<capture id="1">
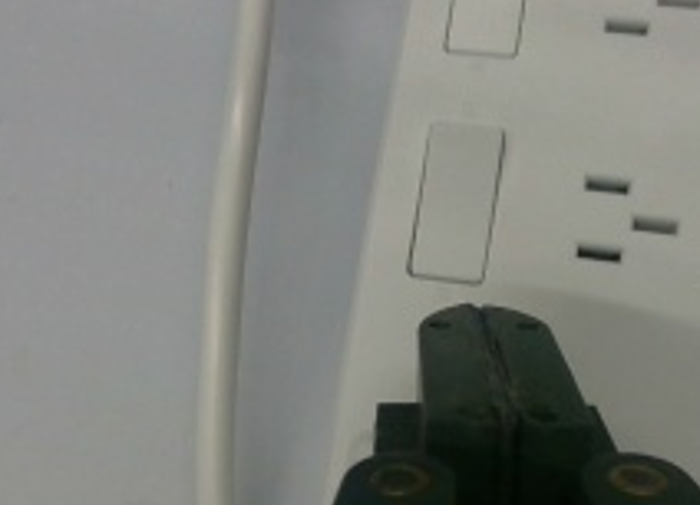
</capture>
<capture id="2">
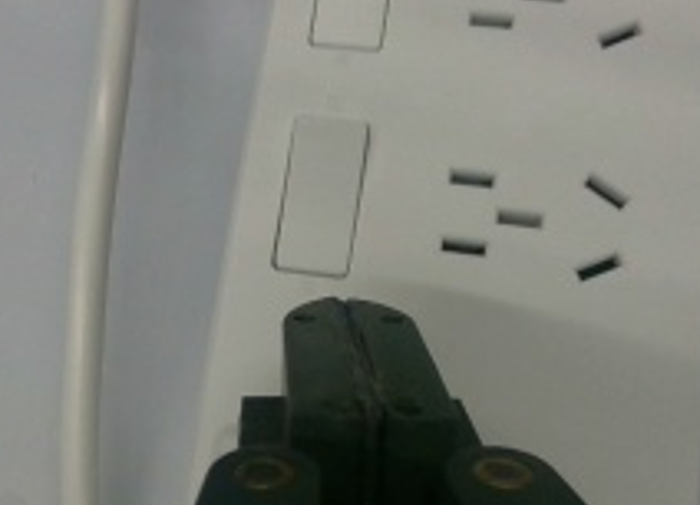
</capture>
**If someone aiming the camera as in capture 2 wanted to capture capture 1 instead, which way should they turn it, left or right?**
left

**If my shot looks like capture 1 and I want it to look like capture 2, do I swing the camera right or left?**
right

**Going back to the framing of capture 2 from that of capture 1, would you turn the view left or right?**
right

